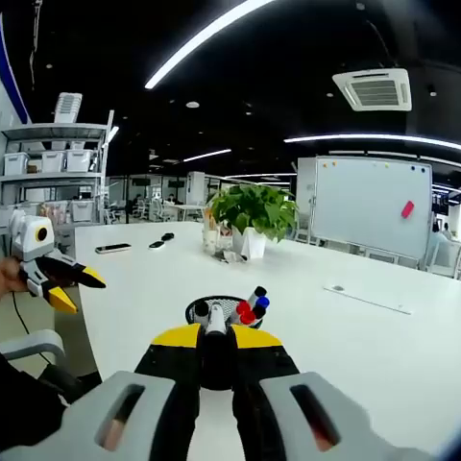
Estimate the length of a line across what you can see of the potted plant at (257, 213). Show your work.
Real size ≈ 24.4 cm
Opposite edges: (239, 185), (273, 238)
Apparent size = √((273 − 239)² + (238 − 185)²) = 63 px
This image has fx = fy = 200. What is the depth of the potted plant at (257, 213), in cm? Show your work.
Distance from the camera = focal length × real size / apparent size = 200 × 24.4 / 63 = 77.5 cm
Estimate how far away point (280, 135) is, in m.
3.951
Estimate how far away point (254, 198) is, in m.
0.726
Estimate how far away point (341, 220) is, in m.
1.171
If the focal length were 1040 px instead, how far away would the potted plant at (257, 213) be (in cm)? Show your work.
Distance from the camera = focal length × real size / apparent size = 1040 × 24.4 / 63 = 402.8 cm
